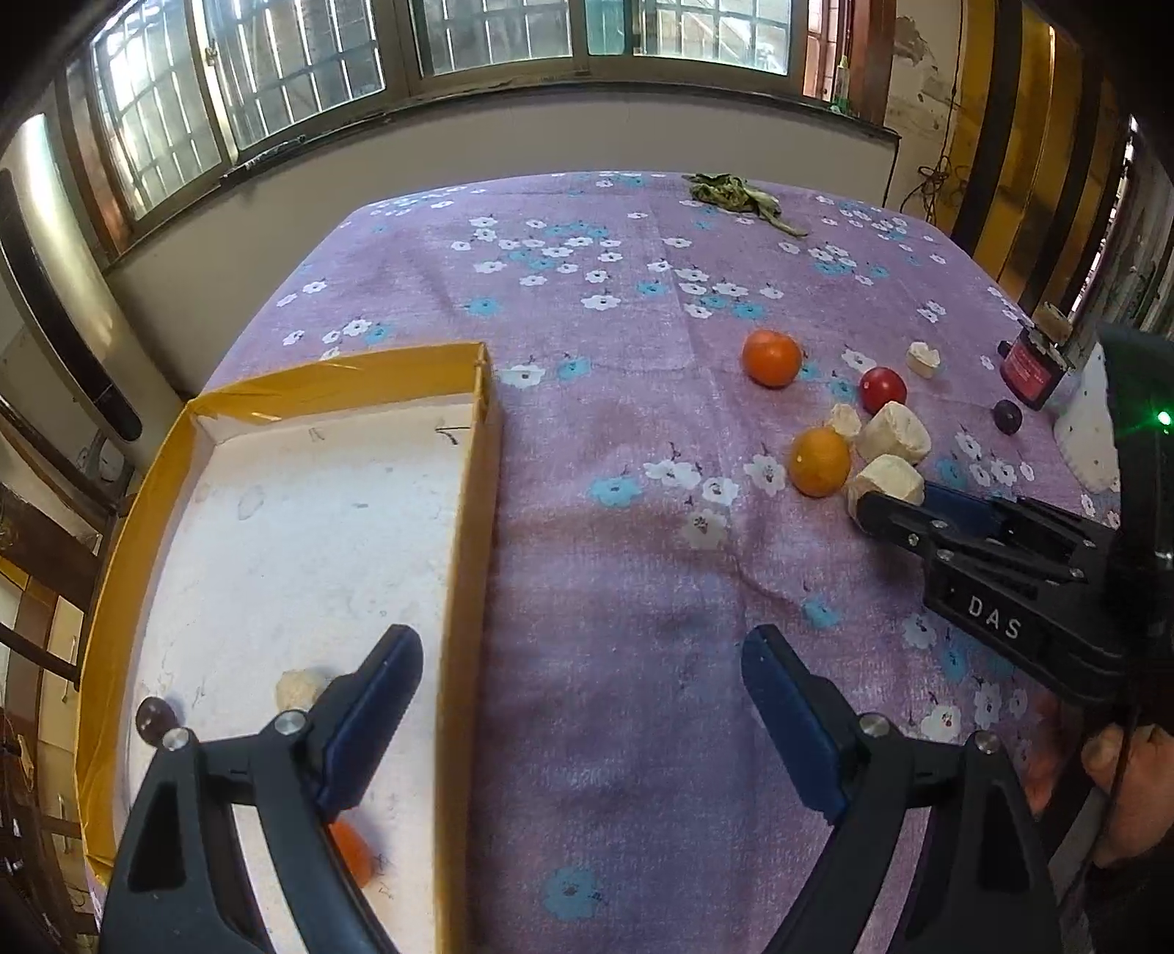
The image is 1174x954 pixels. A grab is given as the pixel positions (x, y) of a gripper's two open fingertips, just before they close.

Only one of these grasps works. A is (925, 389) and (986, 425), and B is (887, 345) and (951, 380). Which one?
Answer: B

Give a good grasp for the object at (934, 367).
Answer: [[896, 345], [946, 381]]

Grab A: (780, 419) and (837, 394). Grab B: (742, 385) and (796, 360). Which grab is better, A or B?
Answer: B

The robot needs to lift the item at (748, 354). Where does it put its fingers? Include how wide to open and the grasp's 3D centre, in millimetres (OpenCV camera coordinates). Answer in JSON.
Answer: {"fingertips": [[708, 355], [825, 383]], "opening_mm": 74, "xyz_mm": [111, -81, 242]}

